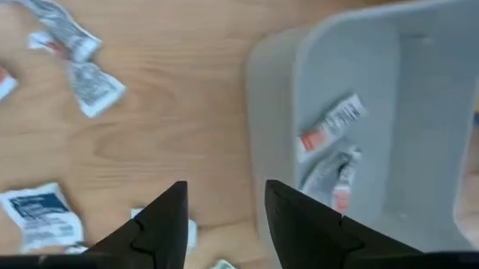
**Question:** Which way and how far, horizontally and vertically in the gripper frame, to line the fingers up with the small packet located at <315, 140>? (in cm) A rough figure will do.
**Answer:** Go 8 centimeters to the right and 2 centimeters down.

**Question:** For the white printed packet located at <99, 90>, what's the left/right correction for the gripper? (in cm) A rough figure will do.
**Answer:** Close to 7 centimeters to the left.

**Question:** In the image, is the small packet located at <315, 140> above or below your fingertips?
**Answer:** In the image, the small packet located at <315, 140> is above the fingertips.

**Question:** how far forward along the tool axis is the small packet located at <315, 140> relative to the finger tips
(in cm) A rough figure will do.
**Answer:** Approximately 11 centimeters.

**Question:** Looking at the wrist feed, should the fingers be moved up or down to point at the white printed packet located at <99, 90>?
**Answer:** Up, in the camera frame.

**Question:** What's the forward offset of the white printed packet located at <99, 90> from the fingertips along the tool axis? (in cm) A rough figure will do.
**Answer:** 8 centimeters forward.

